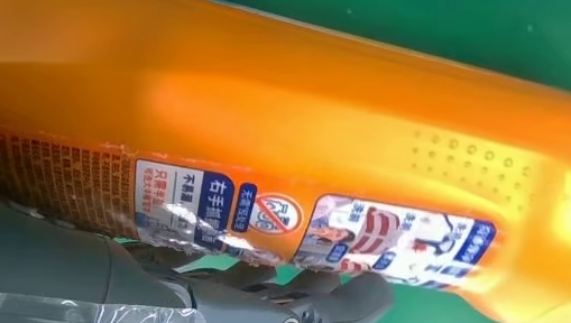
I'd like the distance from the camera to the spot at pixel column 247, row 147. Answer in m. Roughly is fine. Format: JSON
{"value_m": 0.15}
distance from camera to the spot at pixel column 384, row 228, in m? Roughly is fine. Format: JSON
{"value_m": 0.16}
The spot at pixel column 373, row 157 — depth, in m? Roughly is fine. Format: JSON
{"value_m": 0.16}
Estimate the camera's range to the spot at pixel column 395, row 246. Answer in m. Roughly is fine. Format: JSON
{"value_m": 0.17}
